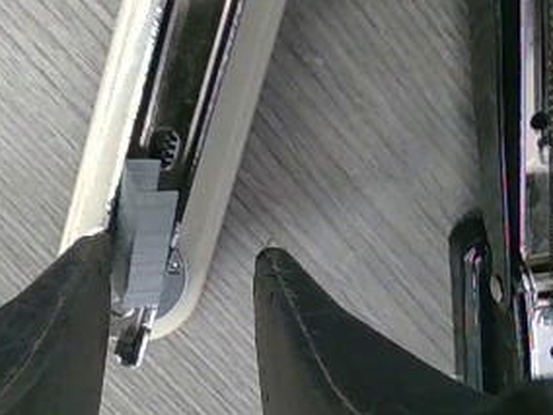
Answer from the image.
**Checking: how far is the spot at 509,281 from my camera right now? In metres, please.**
Approximately 0.167m

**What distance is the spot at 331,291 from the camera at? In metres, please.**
Approximately 0.197m

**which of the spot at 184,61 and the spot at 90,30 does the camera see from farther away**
The spot at 90,30

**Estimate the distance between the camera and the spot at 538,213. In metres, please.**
Approximately 0.164m

